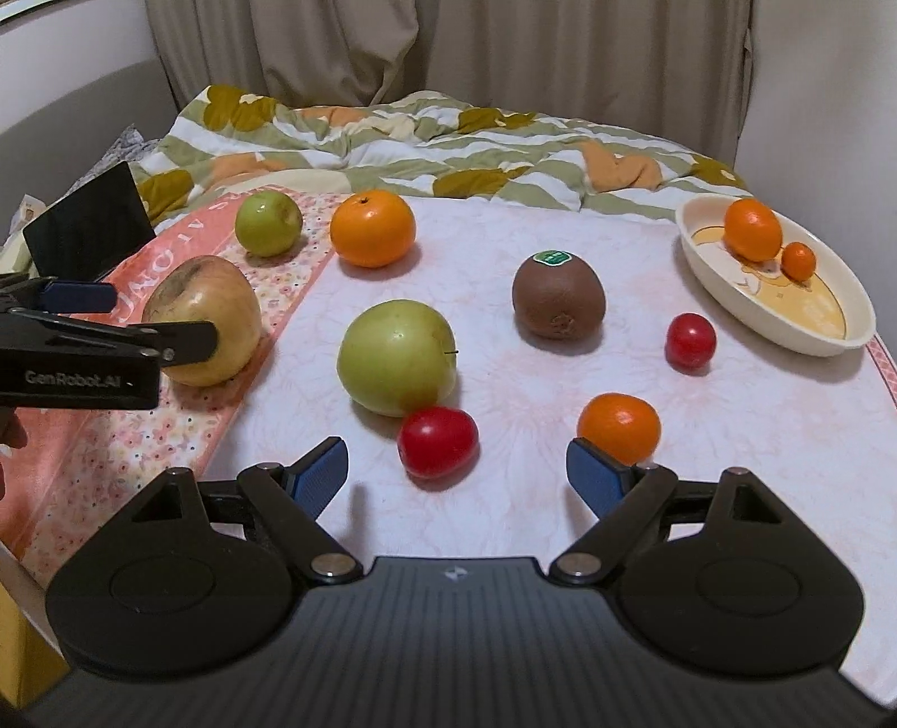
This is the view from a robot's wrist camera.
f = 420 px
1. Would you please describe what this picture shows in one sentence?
A black gripper with blue-tipped fingers faces a cloth-covered surface with various fruits and a shallow bowl, with patterned bedding and curtains behind.
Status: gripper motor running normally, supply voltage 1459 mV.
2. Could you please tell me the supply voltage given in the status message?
1459 mV
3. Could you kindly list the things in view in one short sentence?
I can see orange, green and red fruits, a kiwi, a cream bowl, a tablecloth, patterned bedding, curtains and black gripper parts.
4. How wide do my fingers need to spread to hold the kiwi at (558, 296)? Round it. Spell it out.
Five centimetres.
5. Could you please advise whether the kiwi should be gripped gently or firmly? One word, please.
Gently
